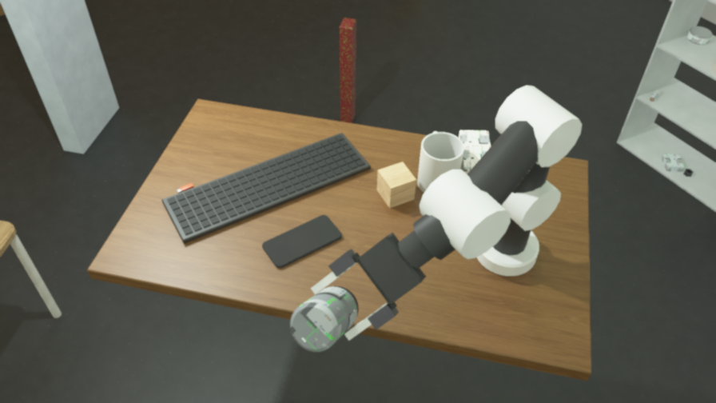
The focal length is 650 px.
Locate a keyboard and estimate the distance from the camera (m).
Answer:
(263, 186), 1.388 m

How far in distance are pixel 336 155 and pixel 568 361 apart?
2.130ft

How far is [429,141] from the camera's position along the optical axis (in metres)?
1.380

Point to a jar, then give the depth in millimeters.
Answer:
(324, 318), 985 millimeters

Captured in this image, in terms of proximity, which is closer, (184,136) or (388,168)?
(388,168)

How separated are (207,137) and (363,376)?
1021 millimetres

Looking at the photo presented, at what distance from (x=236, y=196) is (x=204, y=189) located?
7.2cm

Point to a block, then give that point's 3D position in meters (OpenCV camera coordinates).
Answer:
[395, 185], at (0.078, -0.034, 1.334)

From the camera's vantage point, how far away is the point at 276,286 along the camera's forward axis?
1229 mm

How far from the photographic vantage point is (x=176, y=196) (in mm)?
1364

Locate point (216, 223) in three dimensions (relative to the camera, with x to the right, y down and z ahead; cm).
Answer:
(-28.5, 4.4, 131.7)

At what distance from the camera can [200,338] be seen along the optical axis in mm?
2228

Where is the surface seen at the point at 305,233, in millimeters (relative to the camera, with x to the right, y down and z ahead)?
(-105, 63, 1310)

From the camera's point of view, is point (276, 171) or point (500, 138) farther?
point (276, 171)

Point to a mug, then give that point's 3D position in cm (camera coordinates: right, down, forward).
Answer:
[439,150], at (17.5, -11.0, 141.0)

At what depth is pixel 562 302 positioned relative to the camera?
1.211 metres

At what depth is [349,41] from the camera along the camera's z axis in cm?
269.1

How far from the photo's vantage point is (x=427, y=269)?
1260 millimetres

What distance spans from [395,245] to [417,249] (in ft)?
0.124

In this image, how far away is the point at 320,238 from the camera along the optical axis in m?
1.300
